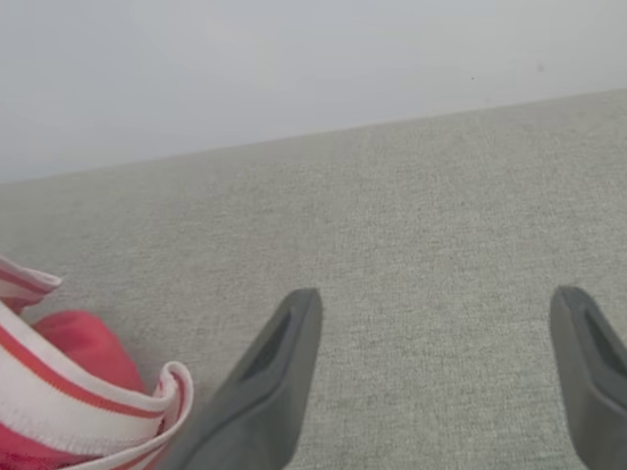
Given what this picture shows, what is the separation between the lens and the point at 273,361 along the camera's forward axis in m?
0.092

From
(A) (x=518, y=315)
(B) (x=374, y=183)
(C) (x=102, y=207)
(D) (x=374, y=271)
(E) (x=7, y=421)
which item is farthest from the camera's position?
(C) (x=102, y=207)

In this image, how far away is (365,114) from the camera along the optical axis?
0.553m

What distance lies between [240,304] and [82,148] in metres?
0.420

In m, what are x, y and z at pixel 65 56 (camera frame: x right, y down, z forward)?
(-0.222, -0.163, 0.553)

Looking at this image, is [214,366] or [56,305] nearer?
[214,366]

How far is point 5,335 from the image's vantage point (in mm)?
178

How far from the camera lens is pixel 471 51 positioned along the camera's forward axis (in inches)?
19.92

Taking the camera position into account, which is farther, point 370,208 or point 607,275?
point 370,208

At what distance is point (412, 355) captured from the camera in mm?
209

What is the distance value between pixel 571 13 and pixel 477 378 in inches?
16.44

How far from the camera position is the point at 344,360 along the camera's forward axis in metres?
0.217

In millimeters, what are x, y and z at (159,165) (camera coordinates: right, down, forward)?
(-99, -46, 395)

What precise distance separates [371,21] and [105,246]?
0.310 m

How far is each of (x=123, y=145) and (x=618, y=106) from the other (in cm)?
46.8

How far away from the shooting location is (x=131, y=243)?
31.8cm

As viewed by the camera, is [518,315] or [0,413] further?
[518,315]

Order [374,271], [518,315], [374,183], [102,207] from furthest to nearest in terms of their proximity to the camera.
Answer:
1. [102,207]
2. [374,183]
3. [374,271]
4. [518,315]

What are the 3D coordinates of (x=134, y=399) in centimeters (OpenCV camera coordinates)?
(-5.3, 5.0, 18.8)

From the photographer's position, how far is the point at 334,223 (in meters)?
0.285

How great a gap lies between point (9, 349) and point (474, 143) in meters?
0.242

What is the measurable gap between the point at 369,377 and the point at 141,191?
216mm

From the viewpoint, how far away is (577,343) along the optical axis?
0.299 ft
